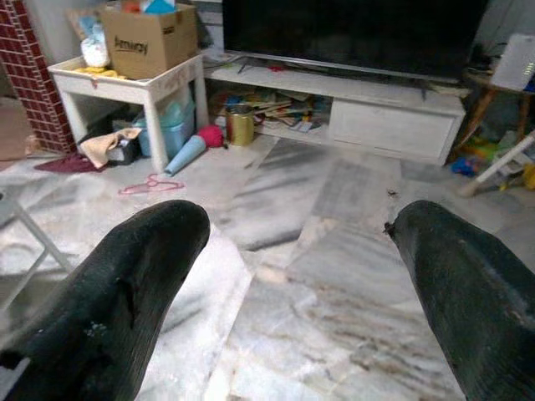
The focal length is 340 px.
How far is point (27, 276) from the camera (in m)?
0.83
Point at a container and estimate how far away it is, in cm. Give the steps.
Location: (240, 121)
Opposite edges: (226, 125), (253, 125)
Size in pixels = 253 - 226 = 27 px
Physical size ≈ 12.3 cm
Distance = focal length * physical size / size in pixels = 340 * 12.3 / 27 = 154.9 cm
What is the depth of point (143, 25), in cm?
125.1
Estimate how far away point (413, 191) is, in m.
1.34
